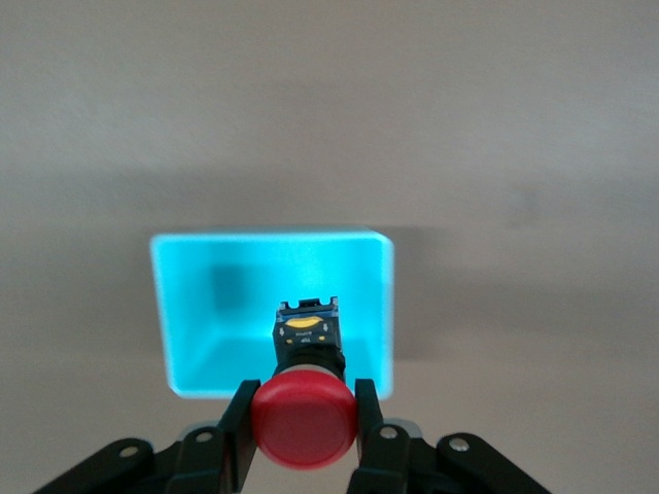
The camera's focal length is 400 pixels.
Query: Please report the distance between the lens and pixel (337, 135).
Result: 29cm
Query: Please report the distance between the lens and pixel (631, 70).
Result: 27cm
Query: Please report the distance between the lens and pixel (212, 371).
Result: 28cm
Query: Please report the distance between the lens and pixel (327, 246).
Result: 31cm
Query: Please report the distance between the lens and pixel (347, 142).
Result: 29cm
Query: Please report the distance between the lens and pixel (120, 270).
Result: 32cm
